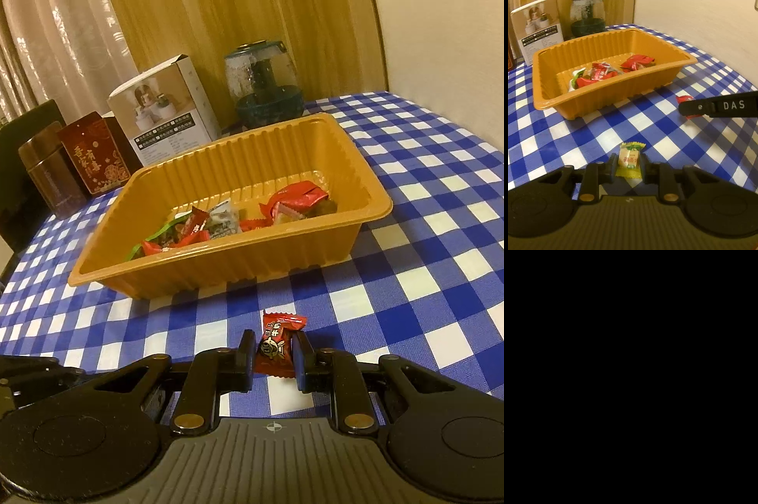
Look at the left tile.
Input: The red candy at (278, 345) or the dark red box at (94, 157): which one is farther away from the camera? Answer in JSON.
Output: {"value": "dark red box"}
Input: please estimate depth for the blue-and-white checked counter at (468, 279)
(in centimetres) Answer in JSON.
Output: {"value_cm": 17.4}
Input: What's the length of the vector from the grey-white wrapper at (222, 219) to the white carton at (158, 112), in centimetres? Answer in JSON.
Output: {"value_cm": 26.3}
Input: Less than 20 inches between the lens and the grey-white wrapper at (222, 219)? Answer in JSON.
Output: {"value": true}
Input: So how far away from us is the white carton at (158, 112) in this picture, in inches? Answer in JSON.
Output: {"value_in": 16.3}
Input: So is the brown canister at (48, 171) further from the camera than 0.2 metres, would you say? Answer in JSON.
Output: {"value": true}
